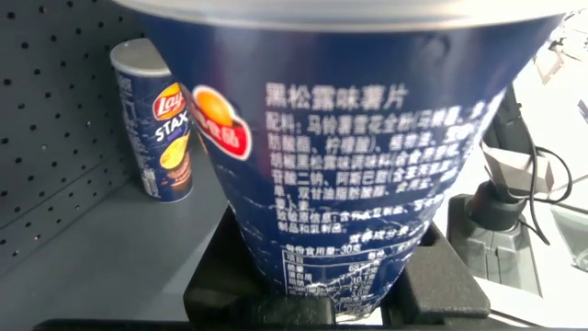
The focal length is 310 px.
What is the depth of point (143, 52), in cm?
31.4
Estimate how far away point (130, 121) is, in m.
0.33
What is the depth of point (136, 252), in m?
0.37
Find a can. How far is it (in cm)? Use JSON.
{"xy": [156, 114], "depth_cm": 32.7}
